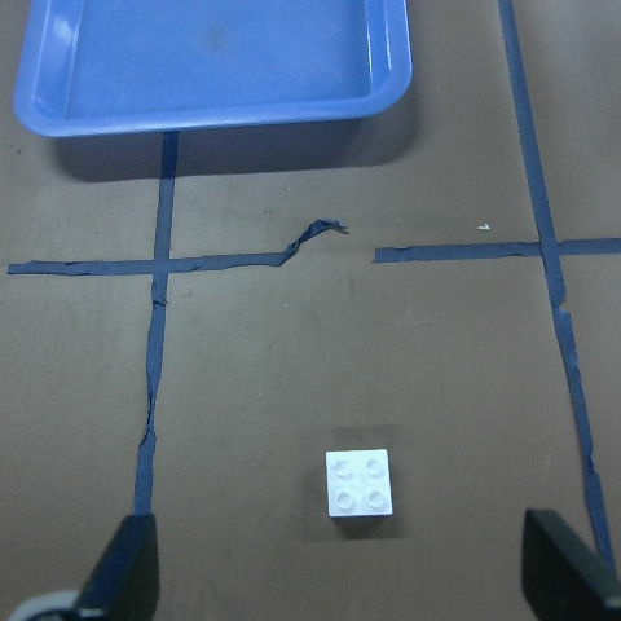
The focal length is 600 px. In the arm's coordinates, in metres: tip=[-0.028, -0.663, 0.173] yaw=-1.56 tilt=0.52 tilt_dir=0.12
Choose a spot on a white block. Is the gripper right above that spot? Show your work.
White block: at (357, 472)
Going straight down, the gripper lands at: (340, 547)
Error right in the picture: about 0.010 m
Error up in the picture: about 0.034 m
Picture right, in the arm's axes = (cos(yaw), sin(yaw)) = (cos(-1.56), sin(-1.56)) = (0.011, -1.000)
Picture up, in the arm's axes = (-sin(yaw), cos(yaw)) = (1.000, 0.011)
Move = error right * picture right + error up * picture up = 0.010 * (0.011, -1.000) + 0.034 * (1.000, 0.011) = (0.034, -0.010) m
Goal = tip + move = (-0.028, -0.663) + (0.034, -0.010) = (0.006, -0.673) m
Distance to move = sqrt(0.034^2 + (-0.010)^2) = 0.035 m
Lined up (within 0.02 m)? 0.035 >= 0.02, so no
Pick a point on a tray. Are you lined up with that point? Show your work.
Tray: at (110, 65)
Going straight down, the gripper lands at: (340, 547)
Error right in the picture: about -0.152 m
Error up in the picture: about 0.332 m
Picture right, in the arm's axes = (cos(yaw), sin(yaw)) = (cos(-1.56), sin(-1.56)) = (0.011, -1.000)
Picture up, in the arm's axes = (-sin(yaw), cos(yaw)) = (1.000, 0.011)
Move = error right * picture right + error up * picture up = -0.152 * (0.011, -1.000) + 0.332 * (1.000, 0.011) = (0.330, 0.156) m
Goal = tip + move = (-0.028, -0.663) + (0.330, 0.156) = (0.302, -0.507) m
Distance to move = sqrt(0.330^2 + 0.156^2) = 0.365 m
Lined up (within 0.02 m)? 0.365 >= 0.02, so no
